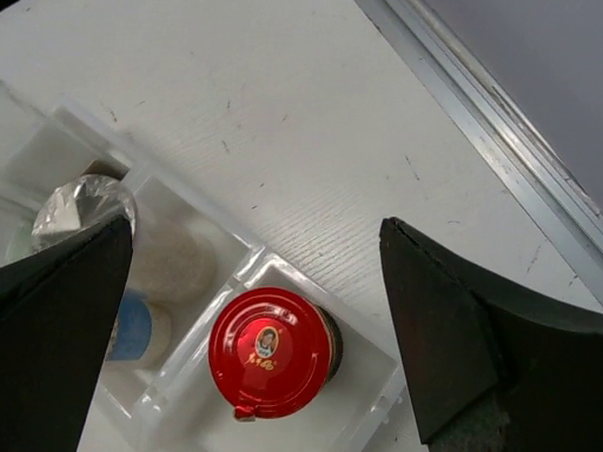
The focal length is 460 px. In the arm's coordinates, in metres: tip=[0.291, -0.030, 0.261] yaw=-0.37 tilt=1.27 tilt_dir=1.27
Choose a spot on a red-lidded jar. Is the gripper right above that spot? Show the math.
Red-lidded jar: pixel (269, 352)
Where the gripper would land: (323, 294)
Offset right in the image ≈ -0.021 m
Offset up in the image ≈ -0.037 m
Image right, in the arm's axes = (cos(yaw), sin(yaw)) = (cos(-0.37), sin(-0.37)) = (0.932, -0.362)
Image up, in the arm's axes = (-sin(yaw), cos(yaw)) = (0.362, 0.932)
Move = offset right * image right + offset up * image up = -0.021 * (0.932, -0.362) + (-0.037) * (0.362, 0.932) = (-0.033, -0.027) m
New position = tip + move = (0.291, -0.030) + (-0.033, -0.027) = (0.258, -0.057) m
Distance to move = sqrt((-0.033)^2 + (-0.027)^2) = 0.043 m
Lined up (within 0.02 m)? 0.043 >= 0.02, so no
